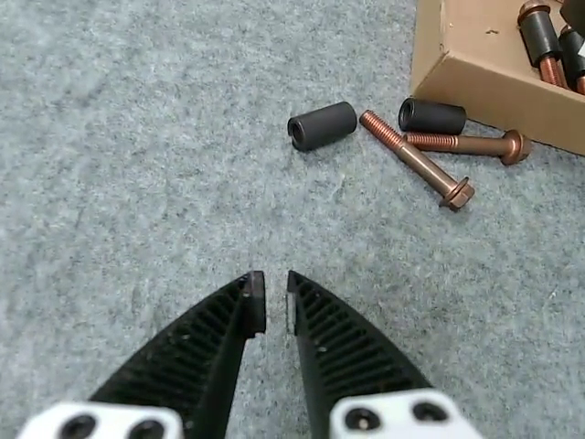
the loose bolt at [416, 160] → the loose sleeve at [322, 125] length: 5.5 cm
